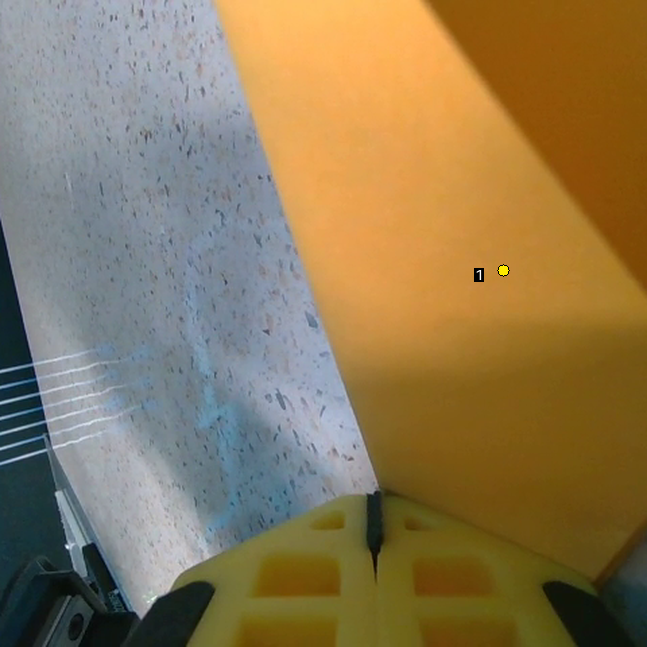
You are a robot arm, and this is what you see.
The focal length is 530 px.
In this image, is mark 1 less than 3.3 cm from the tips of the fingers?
no

